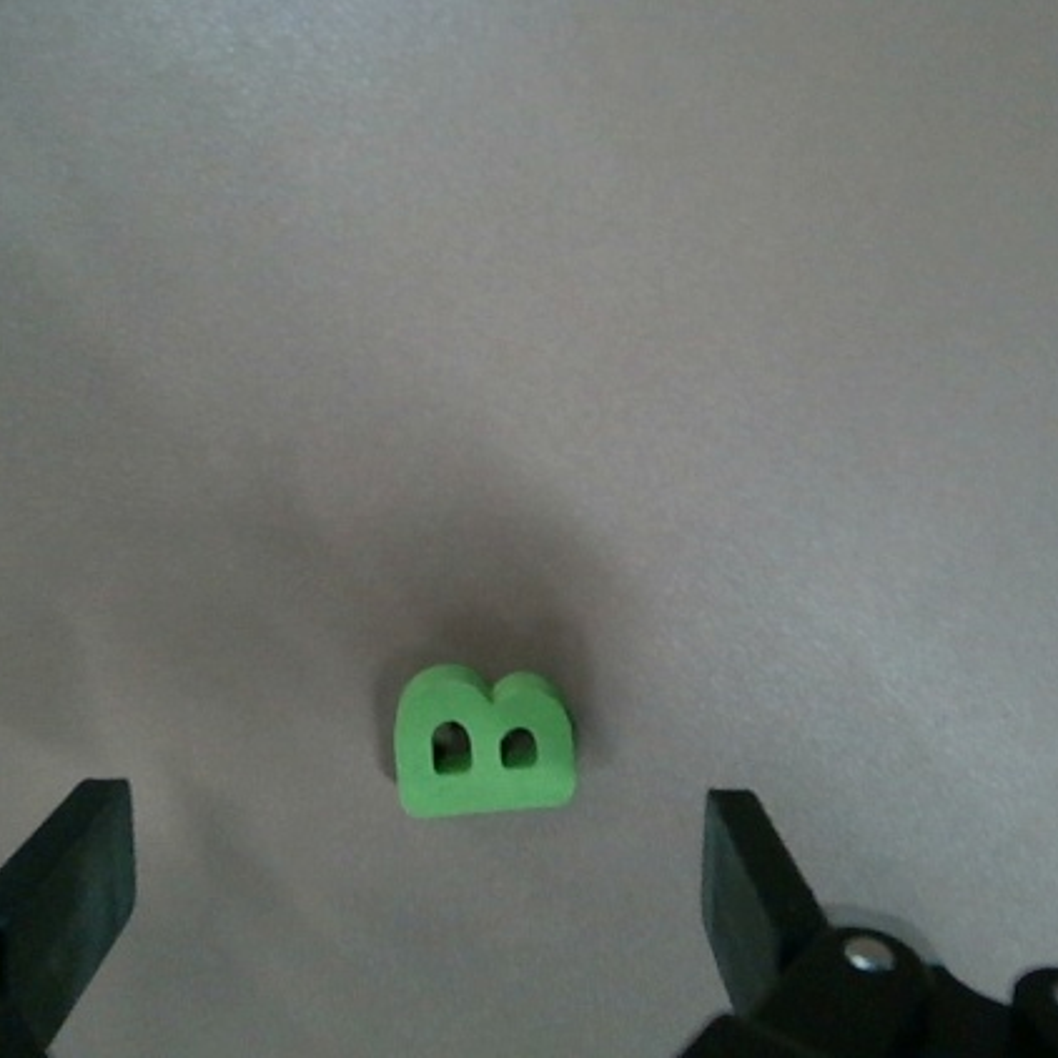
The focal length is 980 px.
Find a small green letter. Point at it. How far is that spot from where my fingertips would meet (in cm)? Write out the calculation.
Where the fingertips would meet: pixel (420, 834), depth: about 16.4 cm
Small green letter: pixel (477, 745), depth: about 17.0 cm
Ahead = object depth - fingertip depth = 17.0 - 16.4 = 0.6 cm
Right of the fingertips: about 1.0 cm
Down from the fingertips: about -1.3 cm
Distance = sqrt(ahead^2 + right^2 + down^2) = sqrt(0.6^2 + 1.0^2 + (-1.3)^2) = 1.7 cm
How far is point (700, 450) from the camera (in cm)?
17.3
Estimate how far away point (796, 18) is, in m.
0.164
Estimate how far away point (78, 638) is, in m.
0.172
